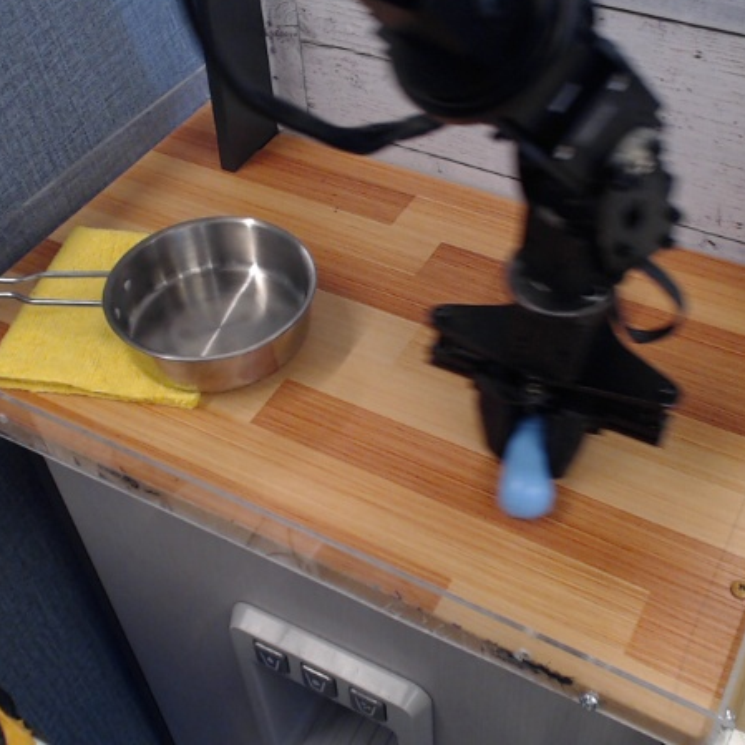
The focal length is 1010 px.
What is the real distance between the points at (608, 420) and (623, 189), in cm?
12.6
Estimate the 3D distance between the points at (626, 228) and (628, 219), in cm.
0.4
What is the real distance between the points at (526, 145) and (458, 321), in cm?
14.6
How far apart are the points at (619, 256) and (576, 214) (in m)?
0.020
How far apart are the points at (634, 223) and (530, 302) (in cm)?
4.5
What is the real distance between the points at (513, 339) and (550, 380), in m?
0.022
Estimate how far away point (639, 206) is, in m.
0.325
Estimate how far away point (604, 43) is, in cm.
26.1
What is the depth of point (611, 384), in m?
0.386
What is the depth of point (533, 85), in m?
0.231
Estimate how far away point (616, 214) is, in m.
0.311
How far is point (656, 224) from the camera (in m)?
0.335
